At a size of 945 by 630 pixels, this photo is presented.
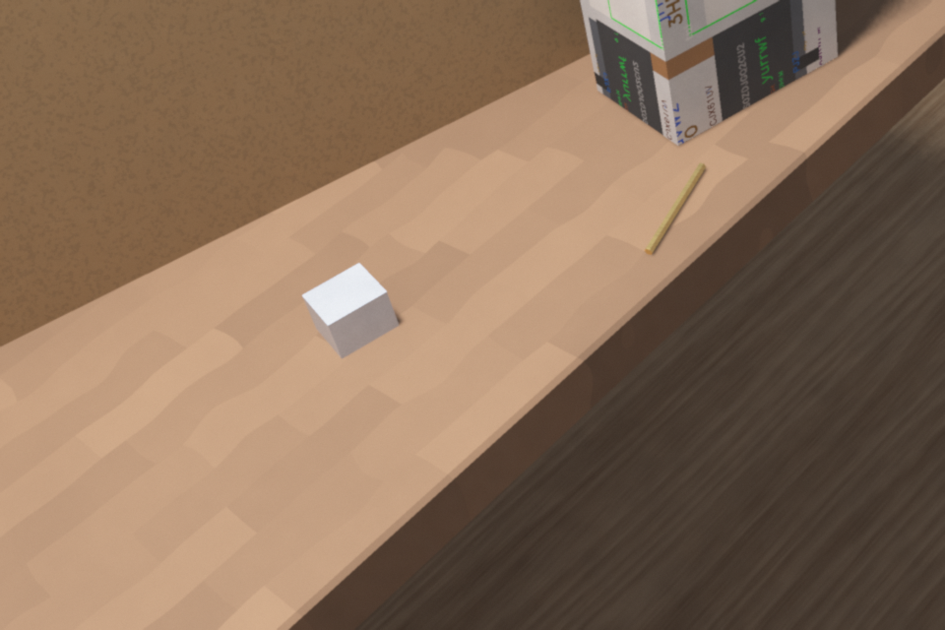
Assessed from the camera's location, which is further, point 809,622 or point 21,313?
point 809,622

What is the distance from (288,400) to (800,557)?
2.472 feet

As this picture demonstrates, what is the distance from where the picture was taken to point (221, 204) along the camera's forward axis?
616 millimetres

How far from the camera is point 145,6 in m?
0.548

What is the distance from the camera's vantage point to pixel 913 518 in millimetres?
1166

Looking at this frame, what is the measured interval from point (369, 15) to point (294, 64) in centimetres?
4.1

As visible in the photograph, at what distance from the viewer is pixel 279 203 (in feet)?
2.068

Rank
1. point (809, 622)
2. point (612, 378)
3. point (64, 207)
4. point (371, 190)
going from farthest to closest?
point (809, 622), point (371, 190), point (64, 207), point (612, 378)

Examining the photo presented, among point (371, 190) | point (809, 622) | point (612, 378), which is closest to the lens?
point (612, 378)

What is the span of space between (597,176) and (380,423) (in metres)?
0.163

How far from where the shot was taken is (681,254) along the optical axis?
0.541m

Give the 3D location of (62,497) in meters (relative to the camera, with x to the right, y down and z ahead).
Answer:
(-0.164, 0.073, 0.520)

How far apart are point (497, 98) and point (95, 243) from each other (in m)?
0.209

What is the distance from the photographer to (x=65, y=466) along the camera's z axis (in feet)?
1.749

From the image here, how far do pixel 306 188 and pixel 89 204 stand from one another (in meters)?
0.104

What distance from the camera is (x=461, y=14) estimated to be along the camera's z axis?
0.621 metres

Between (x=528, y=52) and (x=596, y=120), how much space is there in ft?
0.182

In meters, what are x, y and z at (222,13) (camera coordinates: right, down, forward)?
(-0.108, -0.131, 0.565)

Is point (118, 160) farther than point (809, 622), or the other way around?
point (809, 622)

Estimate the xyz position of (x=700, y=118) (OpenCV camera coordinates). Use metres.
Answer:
(0.104, -0.089, 0.592)

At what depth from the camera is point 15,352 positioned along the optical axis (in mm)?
596

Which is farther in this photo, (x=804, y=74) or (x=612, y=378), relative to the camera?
(x=804, y=74)

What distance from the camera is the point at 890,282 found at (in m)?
1.385
